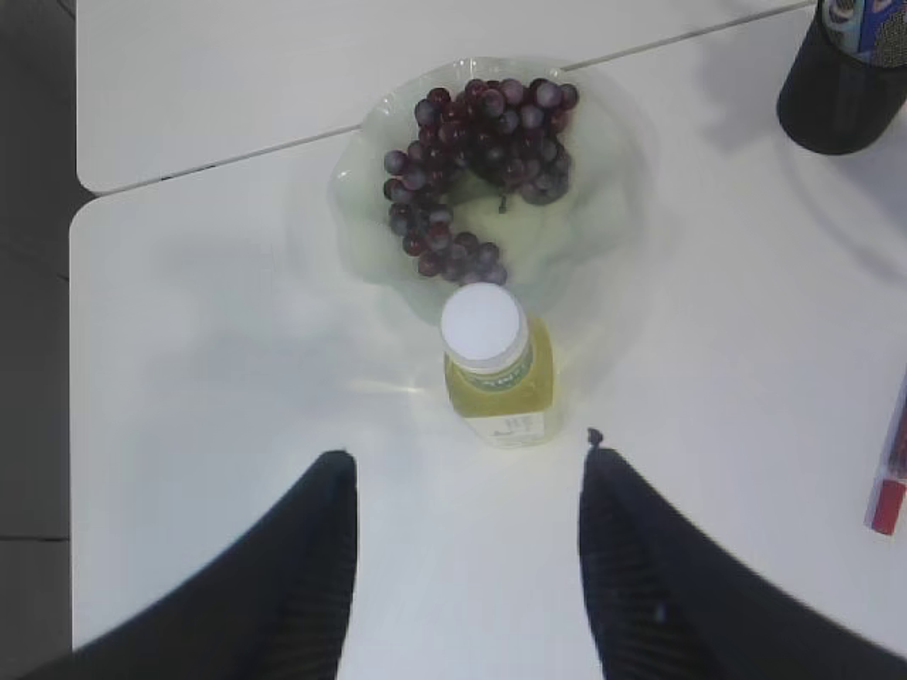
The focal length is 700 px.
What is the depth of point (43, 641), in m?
0.964
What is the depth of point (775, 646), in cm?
6.5
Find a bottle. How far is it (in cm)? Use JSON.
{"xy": [499, 360], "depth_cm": 32.2}
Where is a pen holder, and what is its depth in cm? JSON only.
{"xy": [839, 102], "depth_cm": 48.4}
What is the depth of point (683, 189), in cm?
54.6
